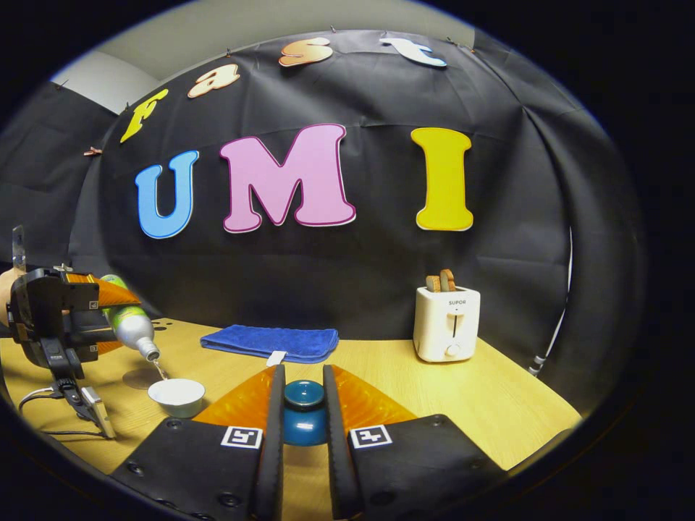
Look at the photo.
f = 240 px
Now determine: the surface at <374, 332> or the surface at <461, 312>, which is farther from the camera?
surface at <374, 332>

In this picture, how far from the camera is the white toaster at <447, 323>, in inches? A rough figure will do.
16

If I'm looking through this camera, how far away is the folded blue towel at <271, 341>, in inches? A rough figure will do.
22

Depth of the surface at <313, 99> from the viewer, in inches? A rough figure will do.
21

